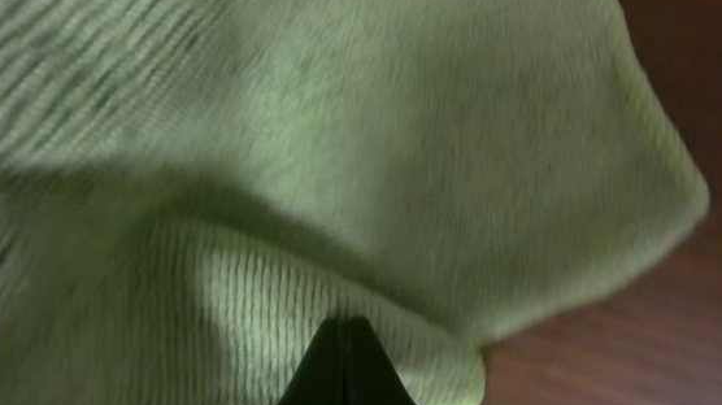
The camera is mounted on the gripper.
the point at <65, 401> camera distance - 9.7cm.
range to the point at <501, 100> - 9.8cm.
sensor-to-point at <307, 3> distance - 9.0cm.
